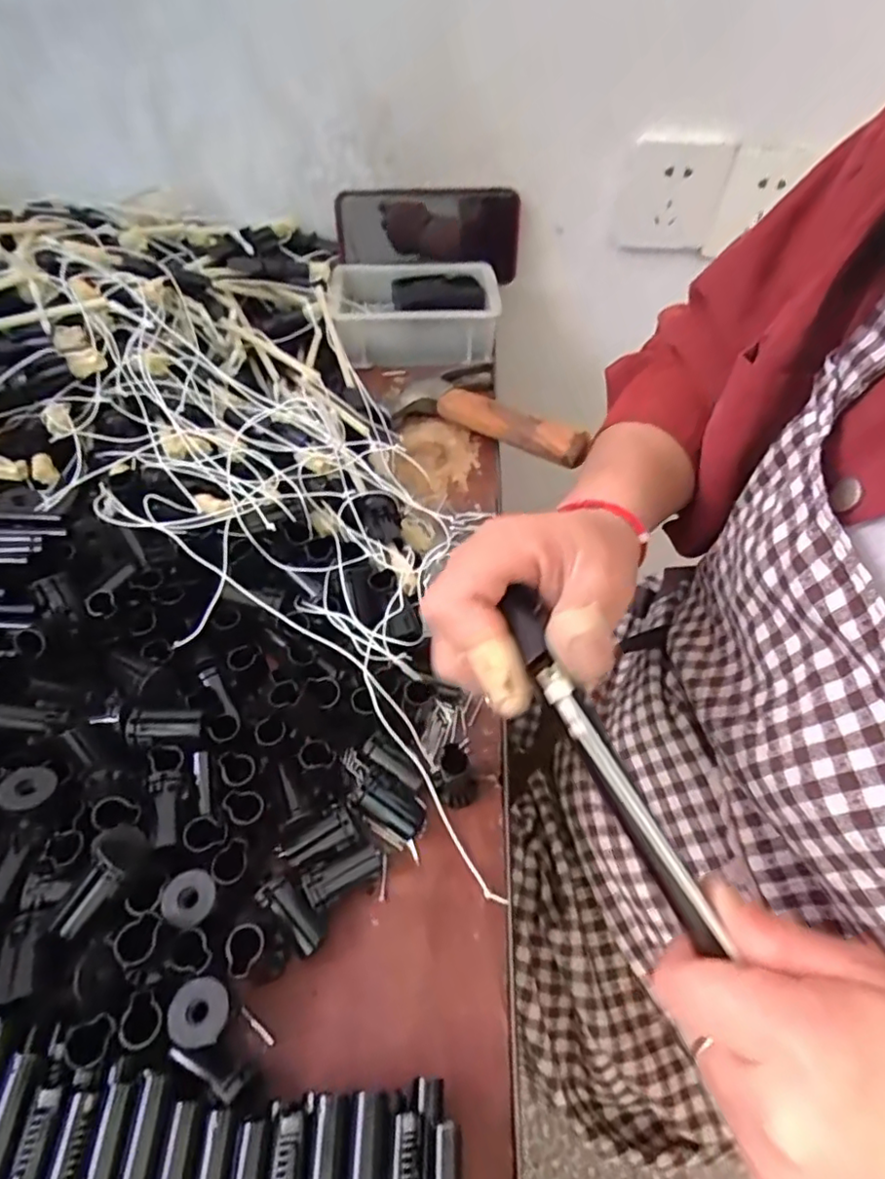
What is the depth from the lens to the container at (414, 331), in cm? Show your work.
Edges: (329, 311), (501, 309)
Real span across the view ≈ 15.6 cm
Span in the image = √((501 - 329)² + (311 - 309)²) = 172 px
Focal length ≈ 610 px
Depth = focal length · real span / span in the image = 610 · 15.6 / 172 = 55.3 cm
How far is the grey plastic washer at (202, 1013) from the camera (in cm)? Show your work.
Edges: (198, 977), (198, 1049)
Real span across the view ≈ 2.8 cm
Span in the image = 1049 - 977 = 72 px
Depth = focal length · real span / span in the image = 610 · 2.8 / 72 = 23.7 cm
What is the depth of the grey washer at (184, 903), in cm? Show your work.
Edges: (189, 870), (189, 930)
Real span across the view ≈ 2.5 cm
Span in the image = 930 - 870 = 60 px
Depth = focal length · real span / span in the image = 610 · 2.5 / 60 = 25.4 cm
